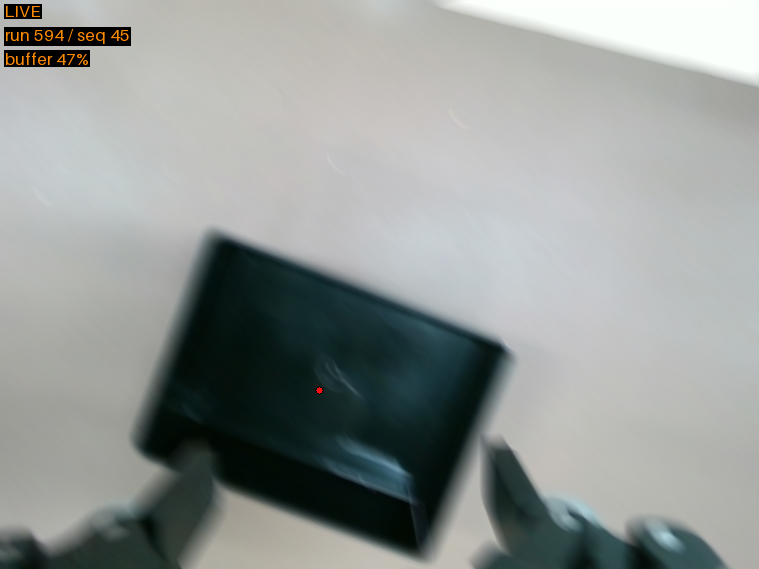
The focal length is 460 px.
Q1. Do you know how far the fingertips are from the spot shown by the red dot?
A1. My estimate: 16.0 in.

